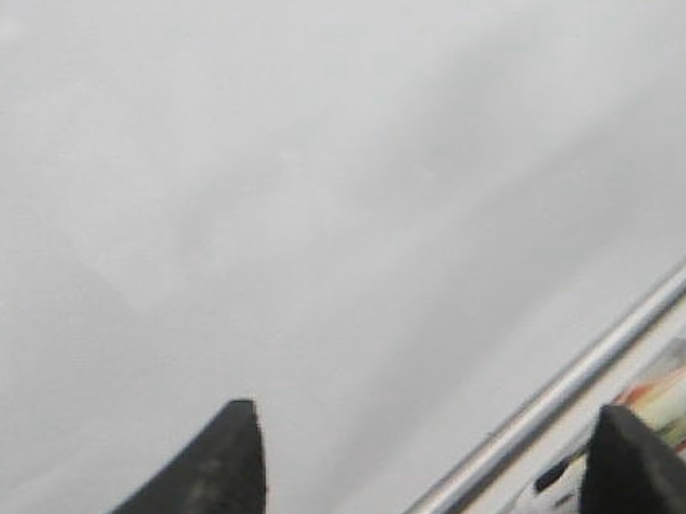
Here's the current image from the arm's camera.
Only counting the approach direction, the whiteboard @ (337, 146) is forward of the fingertip plane by sixteen centimetres.
To point right at the whiteboard, I need to shift three centimetres to the left and zero centimetres up.
